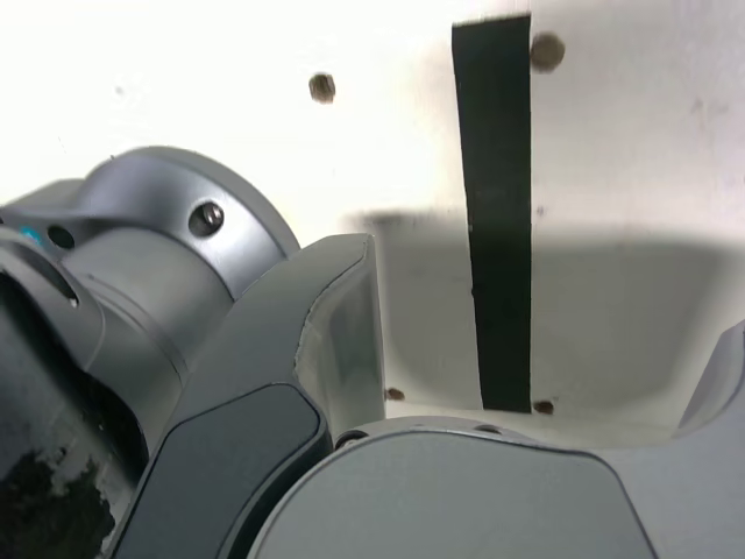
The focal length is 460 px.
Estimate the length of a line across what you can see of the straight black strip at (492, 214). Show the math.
Actual size: about 1.9 cm
Opposite edges: (468, 214), (529, 214)
Size in the image = 529 - 468 = 61 px
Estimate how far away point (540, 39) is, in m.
0.12
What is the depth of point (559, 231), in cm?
14.4
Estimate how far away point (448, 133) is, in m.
0.14
